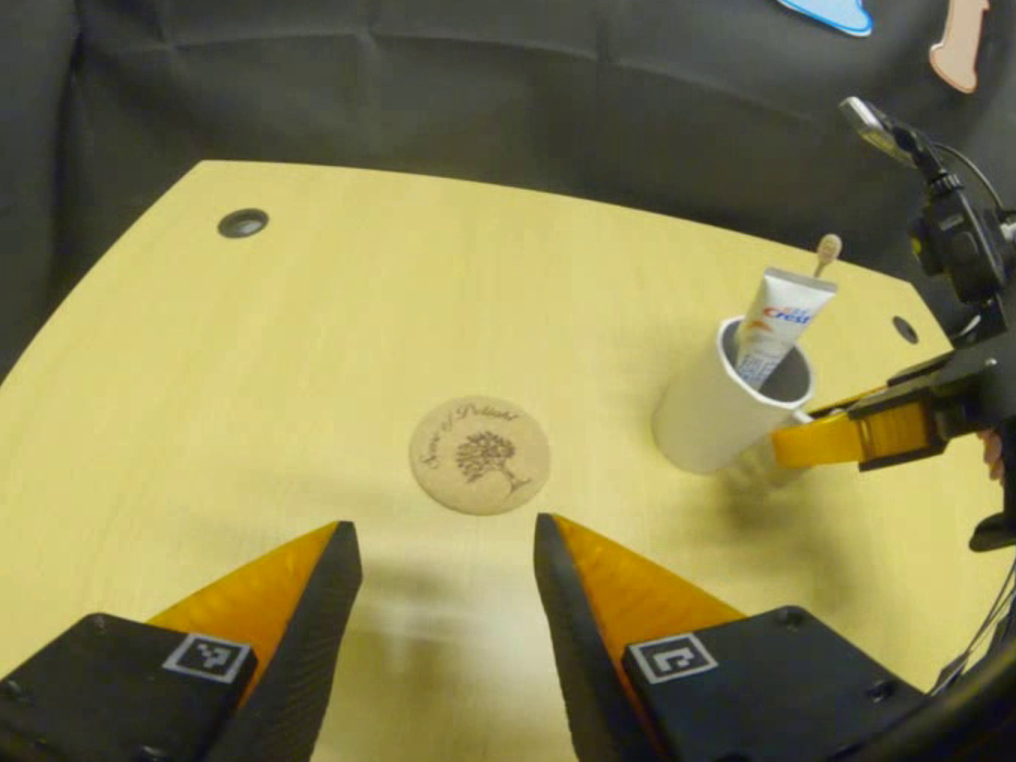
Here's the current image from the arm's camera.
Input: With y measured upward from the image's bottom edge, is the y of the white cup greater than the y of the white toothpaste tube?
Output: no
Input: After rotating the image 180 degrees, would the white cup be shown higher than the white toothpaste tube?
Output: yes
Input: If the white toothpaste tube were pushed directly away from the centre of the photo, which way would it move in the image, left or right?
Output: right
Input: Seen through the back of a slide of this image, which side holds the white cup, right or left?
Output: left
